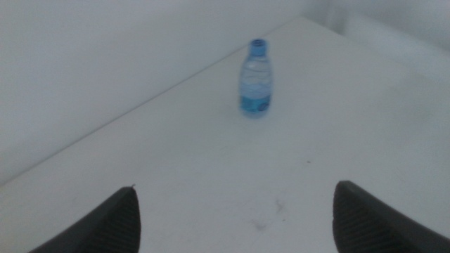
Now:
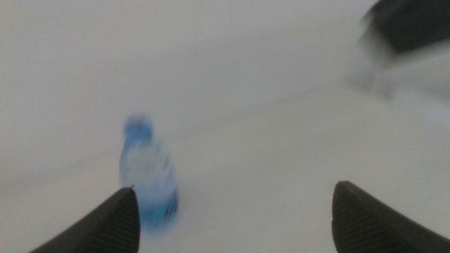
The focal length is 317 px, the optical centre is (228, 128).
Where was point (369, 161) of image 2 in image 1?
[319, 105]
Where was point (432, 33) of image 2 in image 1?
moved
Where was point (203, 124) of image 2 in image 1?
[180, 84]
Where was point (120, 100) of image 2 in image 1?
[107, 81]
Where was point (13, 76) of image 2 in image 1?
[13, 82]
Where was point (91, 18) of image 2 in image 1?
[70, 19]
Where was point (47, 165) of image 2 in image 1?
[56, 144]
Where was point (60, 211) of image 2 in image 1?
[81, 181]
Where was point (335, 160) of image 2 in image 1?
[293, 107]
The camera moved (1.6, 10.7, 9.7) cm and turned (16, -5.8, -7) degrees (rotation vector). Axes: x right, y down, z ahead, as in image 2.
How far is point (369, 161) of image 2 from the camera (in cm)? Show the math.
In image 1: (319, 105)
Lens distortion: small
Corrected for the turn = (319, 105) rotated by (-16, 5.8, 7) degrees = (354, 209)
Parallax in y = 209 - 161 = 48 px
Pixels from centre = 209 - 128 = 81 px
Depth = (focal length × move down - pixels from centre × move ahead) / parallax = (317 × 10.7 - 81 × 9.7) / 48 = (3391.9 - 785.7) / 48 = 2606.2 / 48 = 54.3 cm
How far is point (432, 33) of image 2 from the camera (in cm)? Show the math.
In image 1: it moved, so can't triangulate
Depth ≈ 12.3 cm
